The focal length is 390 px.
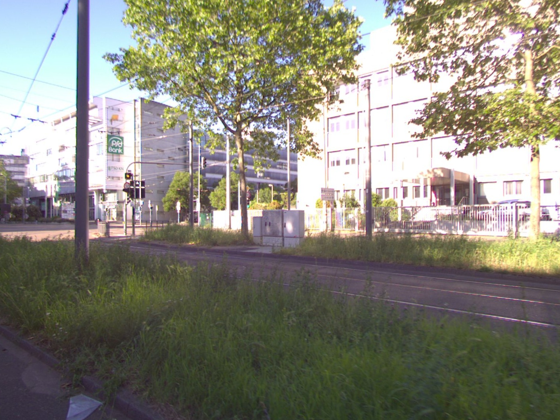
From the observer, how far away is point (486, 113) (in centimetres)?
1320

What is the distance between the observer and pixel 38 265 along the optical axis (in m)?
6.15

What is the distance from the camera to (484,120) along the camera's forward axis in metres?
13.6

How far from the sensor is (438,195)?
4477 cm

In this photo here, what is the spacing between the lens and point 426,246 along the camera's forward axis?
1142 cm

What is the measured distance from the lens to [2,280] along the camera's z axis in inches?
250

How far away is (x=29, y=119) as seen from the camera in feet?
53.3

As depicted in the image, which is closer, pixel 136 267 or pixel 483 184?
pixel 136 267

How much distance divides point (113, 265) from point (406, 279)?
639 centimetres

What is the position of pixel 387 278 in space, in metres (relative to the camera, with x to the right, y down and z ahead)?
(2.51, 1.57, 9.31)

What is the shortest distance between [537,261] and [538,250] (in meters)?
0.30

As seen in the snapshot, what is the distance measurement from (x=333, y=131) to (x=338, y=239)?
41.8 metres

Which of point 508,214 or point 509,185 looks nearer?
point 508,214

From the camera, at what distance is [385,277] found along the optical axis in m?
9.50

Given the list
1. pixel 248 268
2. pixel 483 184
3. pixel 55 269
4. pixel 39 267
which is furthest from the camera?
pixel 483 184

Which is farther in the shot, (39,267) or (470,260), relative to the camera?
(470,260)

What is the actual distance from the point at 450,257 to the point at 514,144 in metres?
5.32

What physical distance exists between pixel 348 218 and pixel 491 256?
23.9 meters

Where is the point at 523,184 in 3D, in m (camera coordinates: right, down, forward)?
(26.31, -2.62, 43.60)

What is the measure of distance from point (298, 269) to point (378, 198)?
38069mm

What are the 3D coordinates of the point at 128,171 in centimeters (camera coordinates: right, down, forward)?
(-964, -238, 2469)

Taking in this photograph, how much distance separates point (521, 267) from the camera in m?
9.46

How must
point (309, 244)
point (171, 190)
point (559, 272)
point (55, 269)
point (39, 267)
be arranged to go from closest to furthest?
point (39, 267) < point (55, 269) < point (559, 272) < point (309, 244) < point (171, 190)
